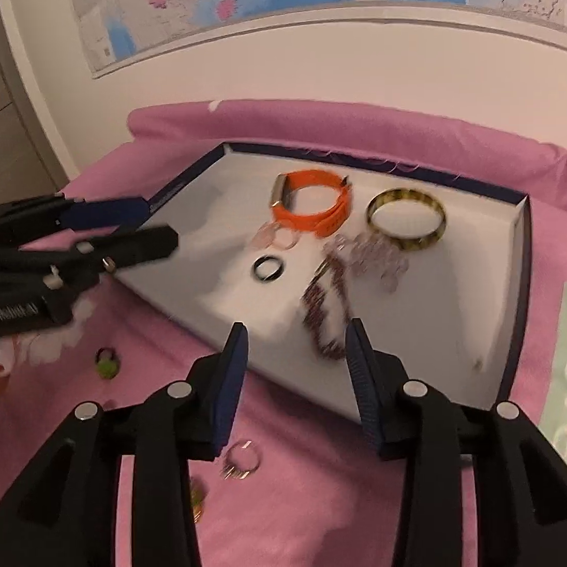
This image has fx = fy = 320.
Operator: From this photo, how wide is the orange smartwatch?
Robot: 63 millimetres
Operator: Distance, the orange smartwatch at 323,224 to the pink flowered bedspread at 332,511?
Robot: 180 millimetres
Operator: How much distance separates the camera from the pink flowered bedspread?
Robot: 109 millimetres
